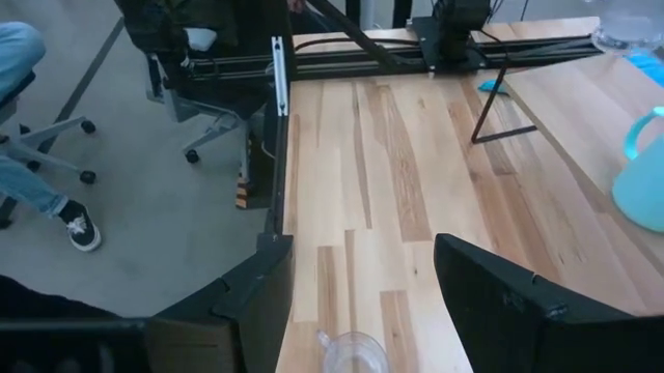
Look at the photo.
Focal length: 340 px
Relative to the hand, does the turquoise mug fall on the left or right?
Answer:
right
So how far away from us is the turquoise mug in this picture? I need it in centimetres. Digits only.
Answer:
33.1
